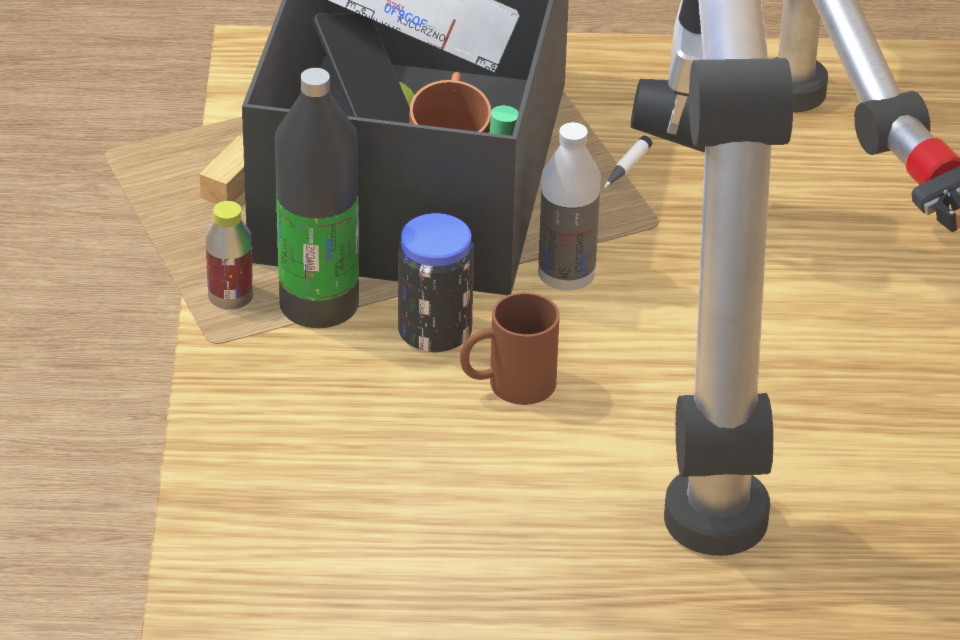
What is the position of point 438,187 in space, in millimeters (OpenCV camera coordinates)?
(-45, -144, 3526)

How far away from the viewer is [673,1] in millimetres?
5170

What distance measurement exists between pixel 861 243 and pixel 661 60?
406 millimetres

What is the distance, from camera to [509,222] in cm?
354.1

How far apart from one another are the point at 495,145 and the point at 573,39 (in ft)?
1.763

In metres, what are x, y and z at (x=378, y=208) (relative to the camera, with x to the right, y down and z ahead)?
(-0.111, -0.122, 3.560)

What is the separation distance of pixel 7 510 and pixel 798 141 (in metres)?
1.183

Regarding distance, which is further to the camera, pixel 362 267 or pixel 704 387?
pixel 362 267

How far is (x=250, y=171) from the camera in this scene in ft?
11.670

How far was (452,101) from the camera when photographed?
142.02 inches

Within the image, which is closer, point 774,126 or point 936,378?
point 774,126

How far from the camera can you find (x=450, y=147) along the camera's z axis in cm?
348.8

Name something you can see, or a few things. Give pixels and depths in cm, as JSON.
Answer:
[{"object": "bottle", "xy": [229, 258], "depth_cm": 353.5}, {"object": "phone", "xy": [362, 67], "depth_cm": 362.2}]

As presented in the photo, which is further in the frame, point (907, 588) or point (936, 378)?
point (936, 378)

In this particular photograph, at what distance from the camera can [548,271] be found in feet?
11.852

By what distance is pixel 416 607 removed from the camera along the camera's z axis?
324.6cm

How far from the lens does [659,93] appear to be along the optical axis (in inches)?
141.55

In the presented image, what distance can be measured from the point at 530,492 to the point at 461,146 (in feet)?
1.276
